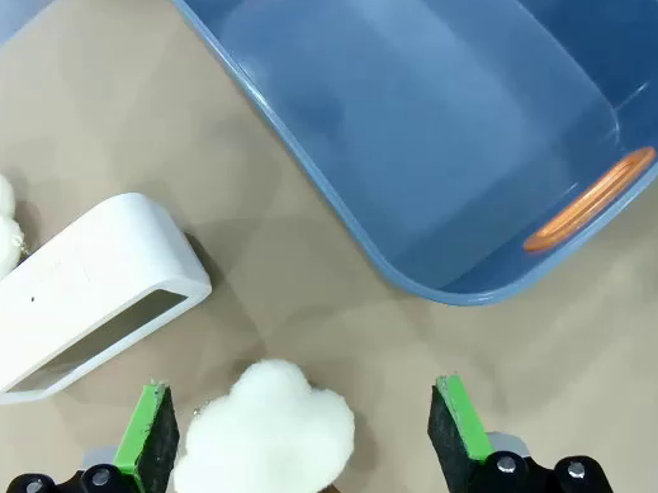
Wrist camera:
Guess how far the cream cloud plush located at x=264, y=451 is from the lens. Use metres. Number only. 0.19
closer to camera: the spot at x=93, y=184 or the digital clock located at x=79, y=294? digital clock located at x=79, y=294
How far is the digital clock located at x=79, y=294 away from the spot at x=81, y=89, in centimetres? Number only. 17
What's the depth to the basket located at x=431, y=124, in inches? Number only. 10
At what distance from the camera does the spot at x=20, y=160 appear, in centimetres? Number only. 27
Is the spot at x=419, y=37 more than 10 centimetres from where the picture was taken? yes
